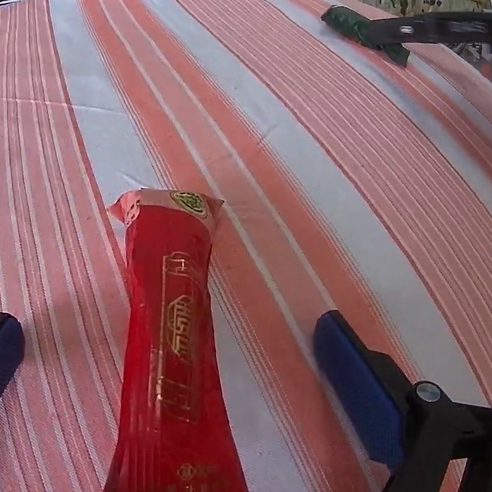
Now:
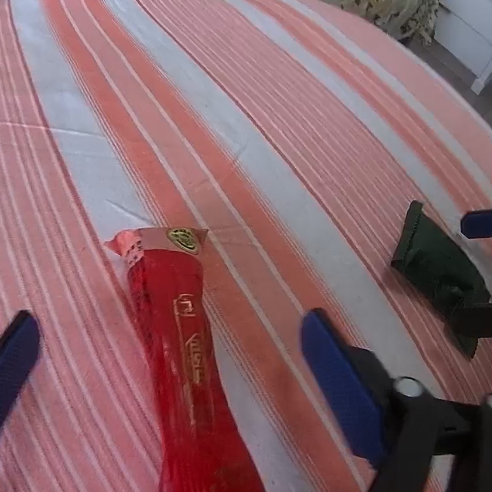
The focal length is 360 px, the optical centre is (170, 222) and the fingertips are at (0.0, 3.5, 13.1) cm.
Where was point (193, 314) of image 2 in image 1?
[185, 274]
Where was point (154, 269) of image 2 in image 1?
[147, 225]
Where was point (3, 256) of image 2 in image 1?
[5, 222]
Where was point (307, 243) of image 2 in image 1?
[337, 224]
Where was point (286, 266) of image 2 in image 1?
[312, 247]
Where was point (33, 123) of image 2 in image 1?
[56, 100]
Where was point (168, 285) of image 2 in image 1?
[160, 242]
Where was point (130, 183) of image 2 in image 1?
[147, 156]
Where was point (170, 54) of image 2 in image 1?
[202, 42]
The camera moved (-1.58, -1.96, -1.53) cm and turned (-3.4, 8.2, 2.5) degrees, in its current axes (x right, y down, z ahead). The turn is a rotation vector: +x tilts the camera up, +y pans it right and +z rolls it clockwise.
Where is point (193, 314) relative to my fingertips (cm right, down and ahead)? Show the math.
Match in image 1: (185, 274)
Lens distortion: small
Without the rotation = (185, 274) rotated by (3.4, -8.2, -2.5) degrees = (135, 253)
Shift in y = 253 − 314 = -61 px
Pixels from centre = 253 − 222 = 31 px
Depth = (focal length × move down − pixels from centre × move ahead) / shift = (360 × (-1.96) − 31 × (-1.53)) / (-61) = (-705.6 − (-47.43)) / (-61) = -658.17 / (-61) = 10.8 cm
Right of the camera = (x − centre x) × depth / focal length = (193 − 170) × 10.8 / 360 = 0.7 cm
Down from the camera = (y − centre y) × depth / focal length = (314 − 222) × 10.8 / 360 = 2.8 cm
From the fingertips = (right, down, depth) − fingertips = (0.7, 2.8, 10.8) − (0.0, 3.5, 13.1) = (0.7, -0.7, -2.3) cm
Between the fingers? maybe
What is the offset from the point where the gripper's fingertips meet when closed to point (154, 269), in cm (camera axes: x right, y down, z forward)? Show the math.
Match in image 1: (147, 225)
Lens distortion: small
Without the rotation = (147, 225) rotated by (3.4, -8.2, -2.5) degrees = (94, 206)
Shift in y = 206 − 269 = -63 px
Pixels from centre = 206 − 222 = -16 px
Depth = (focal length × move down − pixels from centre × move ahead) / shift = (360 × (-1.96) − (-16) × (-1.53)) / (-63) = (-705.6 − 24.48) / (-63) = -730.08 / (-63) = 11.6 cm
Right of the camera = (x − centre x) × depth / focal length = (154 − 170) × 11.6 / 360 = -0.5 cm
Down from the camera = (y − centre y) × depth / focal length = (269 − 222) × 11.6 / 360 = 1.5 cm
From the fingertips = (right, down, depth) − fingertips = (-0.5, 1.5, 11.6) − (0.0, 3.5, 13.1) = (-0.5, -2.0, -1.5) cm
Between the fingers? no
